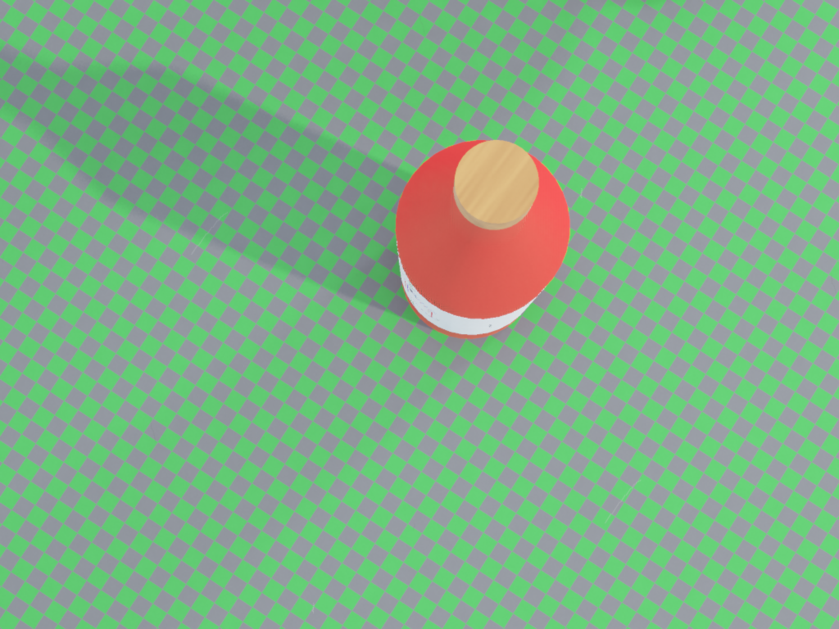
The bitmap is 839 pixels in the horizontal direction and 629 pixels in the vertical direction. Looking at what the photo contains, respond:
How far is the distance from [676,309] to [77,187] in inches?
13.57

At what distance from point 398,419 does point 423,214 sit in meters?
0.230

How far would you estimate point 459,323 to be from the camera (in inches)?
27.54

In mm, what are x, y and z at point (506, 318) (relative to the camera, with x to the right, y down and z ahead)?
(42, 2, 691)

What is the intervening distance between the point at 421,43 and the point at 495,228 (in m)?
0.325

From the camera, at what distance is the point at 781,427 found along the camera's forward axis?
808 mm

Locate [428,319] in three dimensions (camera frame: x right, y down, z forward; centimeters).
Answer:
(0.5, 0.2, 75.9)

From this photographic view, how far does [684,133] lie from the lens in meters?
0.821

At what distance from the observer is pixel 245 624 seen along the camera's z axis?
799mm

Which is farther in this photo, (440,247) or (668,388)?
(668,388)

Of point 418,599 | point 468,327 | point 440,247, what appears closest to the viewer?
point 440,247

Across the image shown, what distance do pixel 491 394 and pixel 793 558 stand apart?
190 millimetres

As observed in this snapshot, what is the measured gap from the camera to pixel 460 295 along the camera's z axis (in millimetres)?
615

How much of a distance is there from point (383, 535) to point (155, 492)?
12.9 cm

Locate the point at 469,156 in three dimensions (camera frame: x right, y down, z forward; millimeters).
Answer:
(18, -56, 515)

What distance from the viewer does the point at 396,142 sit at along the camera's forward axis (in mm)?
820

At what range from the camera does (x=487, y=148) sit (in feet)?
1.690

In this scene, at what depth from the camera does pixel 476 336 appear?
2.594 ft

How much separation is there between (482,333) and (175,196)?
0.193 metres

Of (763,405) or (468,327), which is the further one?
(763,405)

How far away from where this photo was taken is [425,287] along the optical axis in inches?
24.57

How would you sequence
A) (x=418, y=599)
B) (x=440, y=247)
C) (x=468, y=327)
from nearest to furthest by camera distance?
(x=440, y=247) → (x=468, y=327) → (x=418, y=599)
